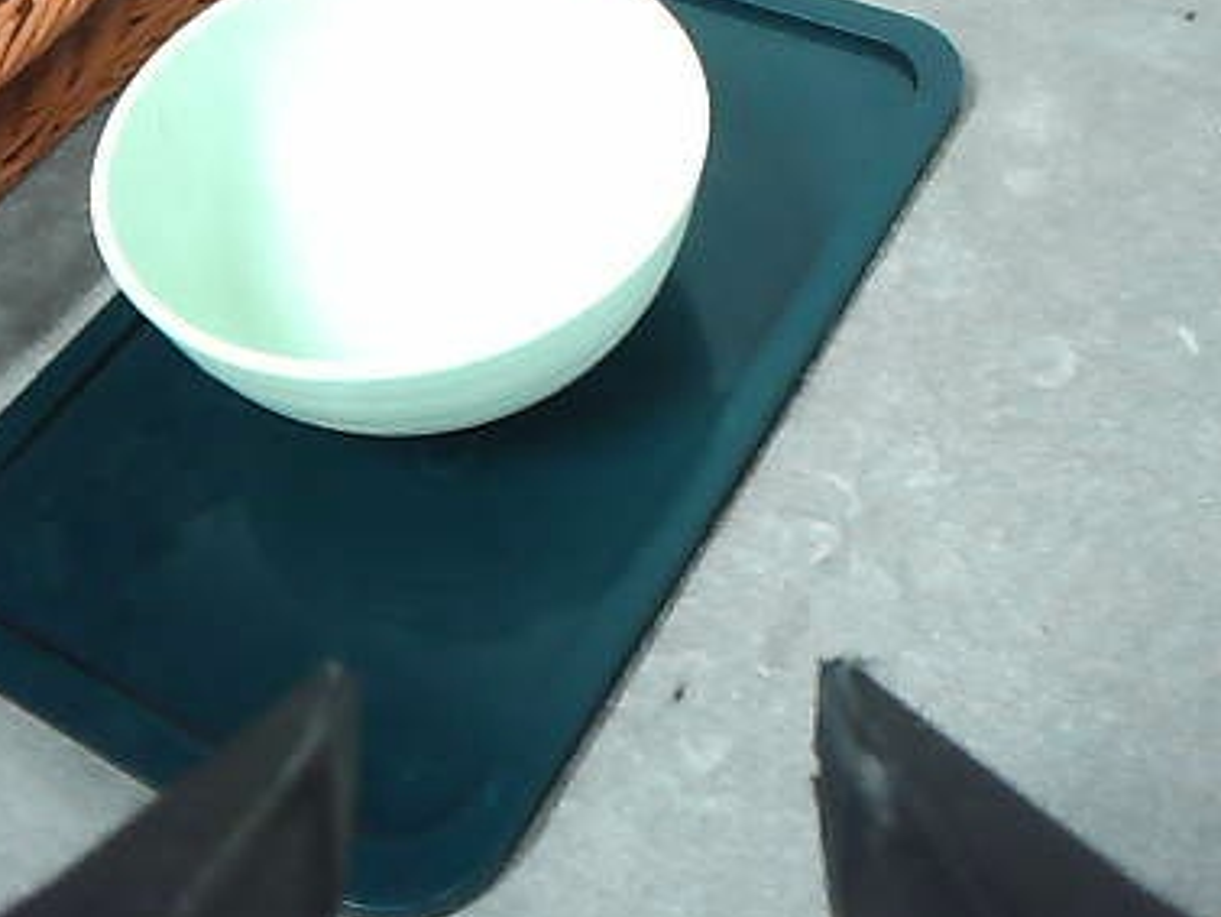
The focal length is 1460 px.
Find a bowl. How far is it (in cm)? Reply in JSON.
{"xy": [396, 186], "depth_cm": 36.7}
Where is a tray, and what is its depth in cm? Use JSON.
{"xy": [144, 552], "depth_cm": 33.0}
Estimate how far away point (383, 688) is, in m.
0.304
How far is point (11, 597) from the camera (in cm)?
32.6
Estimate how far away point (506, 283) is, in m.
0.357
